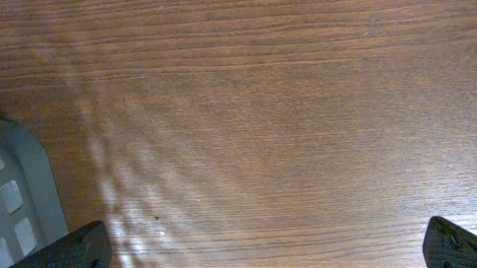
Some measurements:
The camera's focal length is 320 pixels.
The gap from the gripper tips to the grey basket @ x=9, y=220 is around 22.3cm.
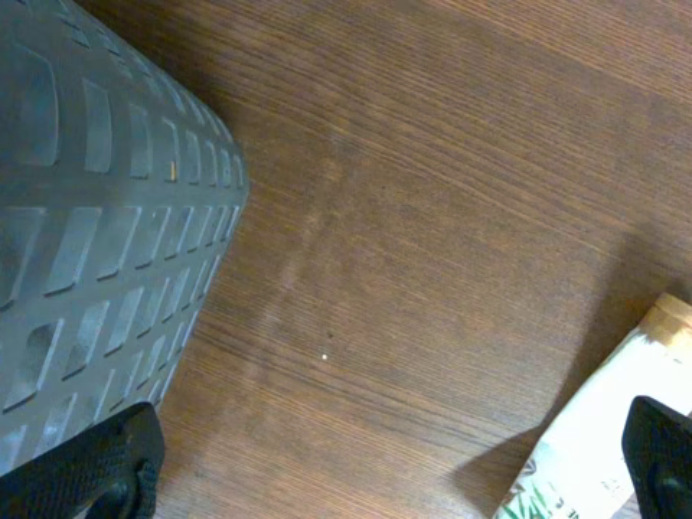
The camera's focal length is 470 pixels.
The gap from the gripper tips to the grey basket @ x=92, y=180 is around 10.3cm.
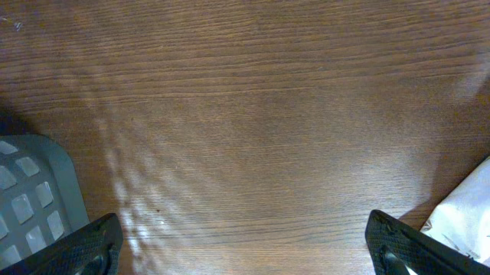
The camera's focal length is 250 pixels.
The gap from the gripper tips to the grey basket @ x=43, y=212 is around 22.4cm.
